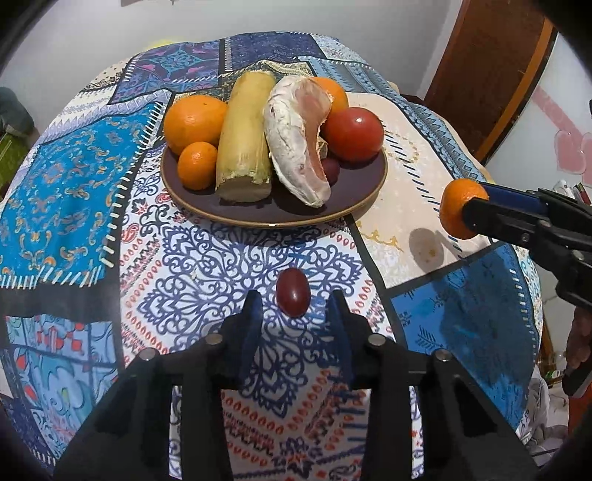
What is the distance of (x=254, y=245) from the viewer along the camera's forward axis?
145 mm

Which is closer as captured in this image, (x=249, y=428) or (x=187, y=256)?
(x=249, y=428)

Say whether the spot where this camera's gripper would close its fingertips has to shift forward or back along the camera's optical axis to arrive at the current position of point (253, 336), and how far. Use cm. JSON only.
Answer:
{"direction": "back", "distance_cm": 4.1}

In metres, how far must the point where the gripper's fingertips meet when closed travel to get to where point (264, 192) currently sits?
0.067

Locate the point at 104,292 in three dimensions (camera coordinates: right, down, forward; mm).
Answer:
(-131, 37, 111)

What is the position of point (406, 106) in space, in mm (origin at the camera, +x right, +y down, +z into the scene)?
(172, -208, 283)

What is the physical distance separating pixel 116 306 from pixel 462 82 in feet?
7.262

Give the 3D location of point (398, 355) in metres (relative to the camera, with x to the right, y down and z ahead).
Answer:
(0.035, 0.041, 0.066)

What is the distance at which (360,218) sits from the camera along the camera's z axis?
6.38 inches

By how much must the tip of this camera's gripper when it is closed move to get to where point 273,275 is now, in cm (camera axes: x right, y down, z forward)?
(-1.4, -1.3, 0.6)

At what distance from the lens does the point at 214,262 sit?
0.447 feet

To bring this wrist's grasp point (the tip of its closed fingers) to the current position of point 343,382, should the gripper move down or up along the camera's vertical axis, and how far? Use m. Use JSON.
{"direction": "down", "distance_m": 0.043}

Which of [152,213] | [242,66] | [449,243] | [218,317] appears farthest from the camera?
[242,66]

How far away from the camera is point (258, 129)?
13.1 cm

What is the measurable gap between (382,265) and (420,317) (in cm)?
4.5

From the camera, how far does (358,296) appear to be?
0.435 feet

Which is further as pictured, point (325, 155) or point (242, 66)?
point (242, 66)

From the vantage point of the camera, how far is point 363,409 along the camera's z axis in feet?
0.311

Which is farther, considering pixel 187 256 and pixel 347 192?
pixel 347 192

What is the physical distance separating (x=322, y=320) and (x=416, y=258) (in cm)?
8.6

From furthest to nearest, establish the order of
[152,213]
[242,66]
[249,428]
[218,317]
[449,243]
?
[242,66], [449,243], [152,213], [218,317], [249,428]

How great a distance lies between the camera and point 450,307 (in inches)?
5.34

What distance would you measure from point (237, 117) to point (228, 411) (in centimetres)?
17.6

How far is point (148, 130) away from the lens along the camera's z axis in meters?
0.204

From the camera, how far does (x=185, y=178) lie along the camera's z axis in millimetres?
135

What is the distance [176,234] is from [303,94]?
0.416ft

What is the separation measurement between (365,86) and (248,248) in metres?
0.375
